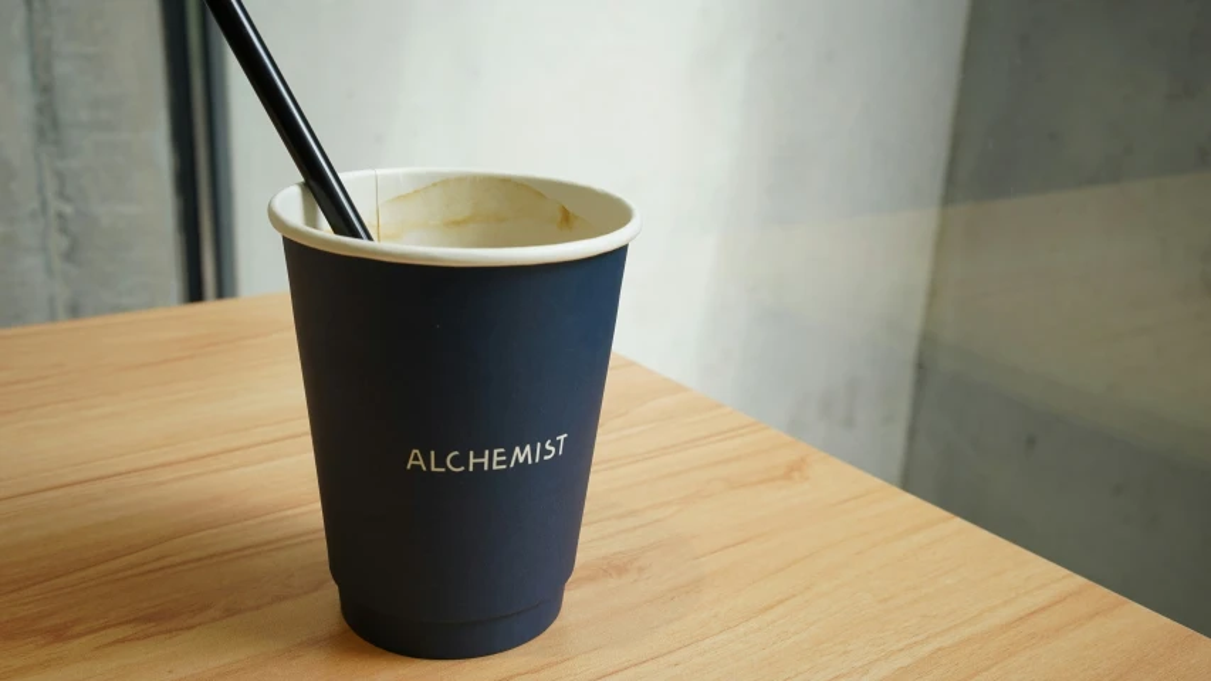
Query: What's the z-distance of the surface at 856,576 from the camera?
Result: ~47.2 centimeters
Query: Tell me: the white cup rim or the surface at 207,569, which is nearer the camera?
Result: The white cup rim
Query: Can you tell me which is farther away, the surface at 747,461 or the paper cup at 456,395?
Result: The surface at 747,461
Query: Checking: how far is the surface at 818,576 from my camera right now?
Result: ~47.2 centimeters
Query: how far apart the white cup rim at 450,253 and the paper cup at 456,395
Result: ~3.8 centimeters
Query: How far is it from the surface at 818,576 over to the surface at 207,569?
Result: ~17.9 centimeters
